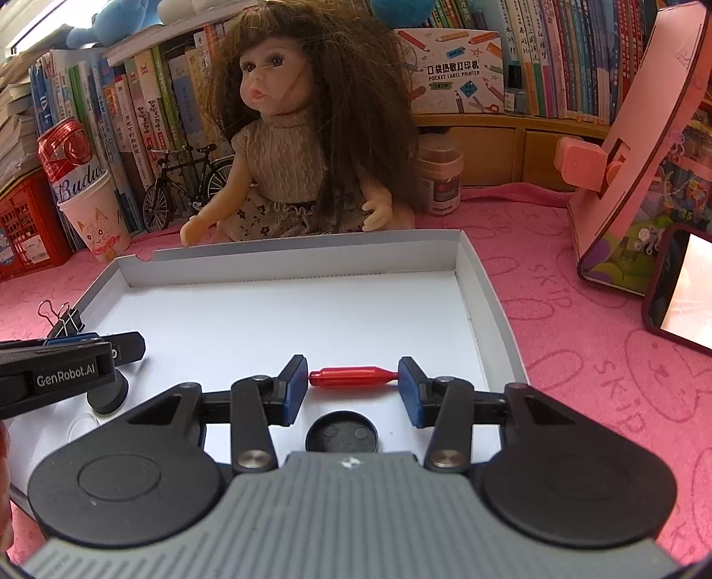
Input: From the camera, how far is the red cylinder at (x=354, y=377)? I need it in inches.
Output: 6.3 in
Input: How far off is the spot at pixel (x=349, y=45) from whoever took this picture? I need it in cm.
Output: 18.8 cm
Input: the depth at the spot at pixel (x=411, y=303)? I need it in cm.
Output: 21.5 cm
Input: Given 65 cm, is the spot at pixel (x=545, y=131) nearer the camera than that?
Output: Yes
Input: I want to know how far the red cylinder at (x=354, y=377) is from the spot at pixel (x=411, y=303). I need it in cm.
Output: 7.6 cm
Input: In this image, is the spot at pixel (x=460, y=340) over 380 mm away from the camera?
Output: No
